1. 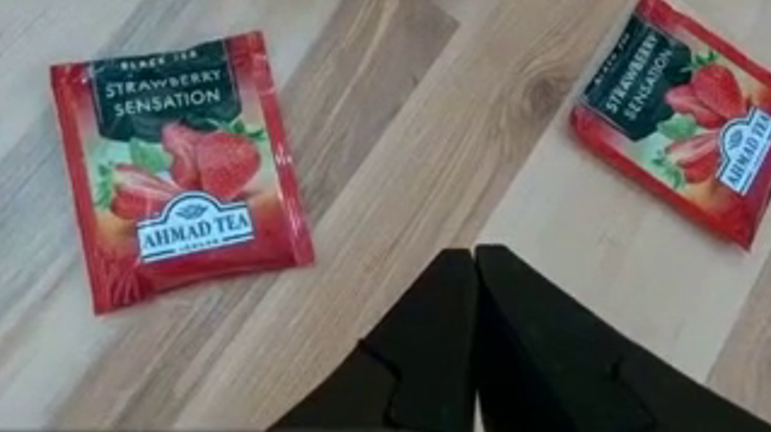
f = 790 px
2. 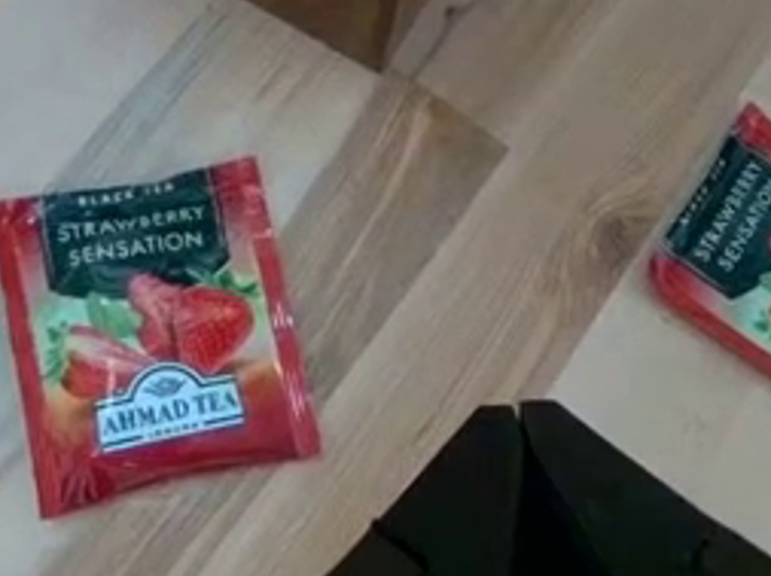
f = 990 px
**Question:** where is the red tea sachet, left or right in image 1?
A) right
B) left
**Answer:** B)

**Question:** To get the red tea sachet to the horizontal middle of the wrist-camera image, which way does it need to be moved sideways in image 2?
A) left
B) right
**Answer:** B)

